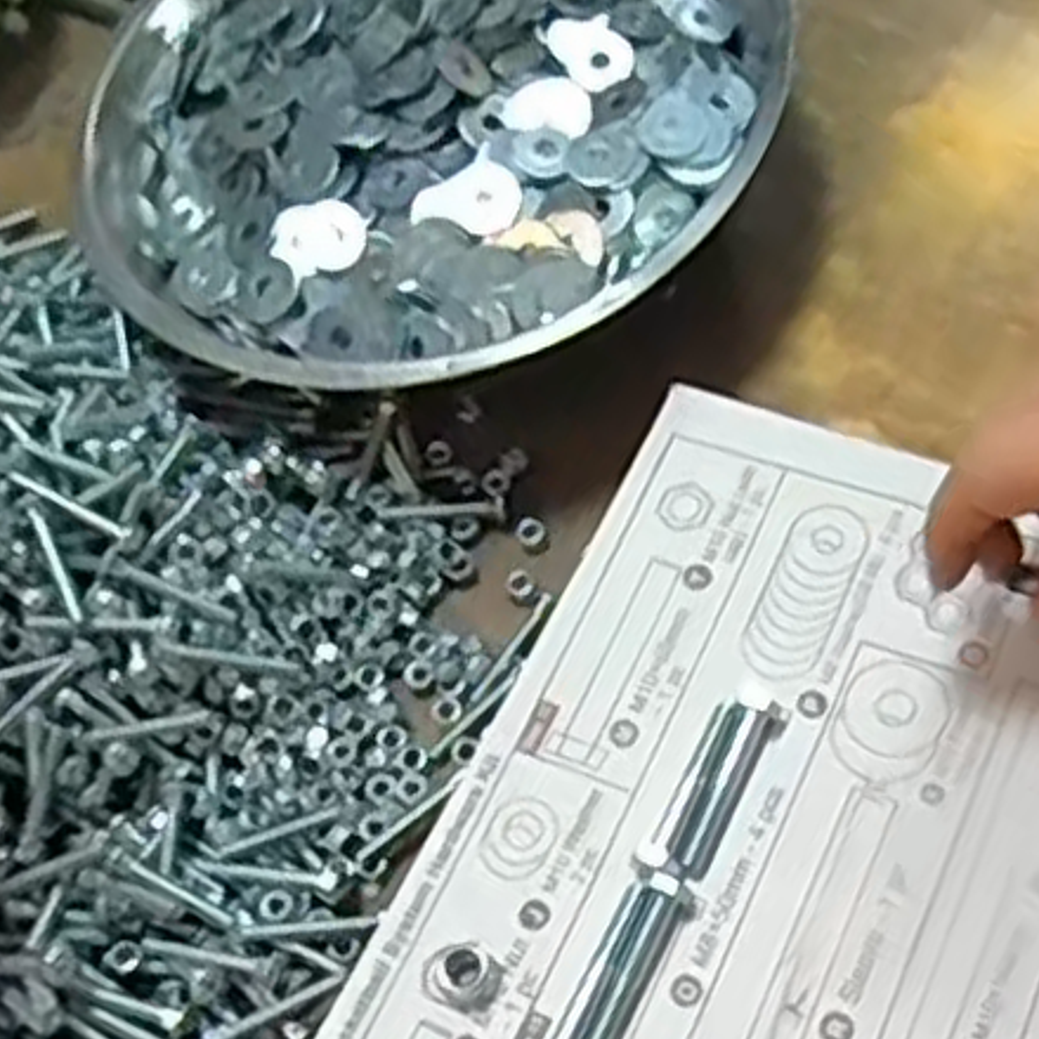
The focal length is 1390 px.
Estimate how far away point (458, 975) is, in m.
0.382
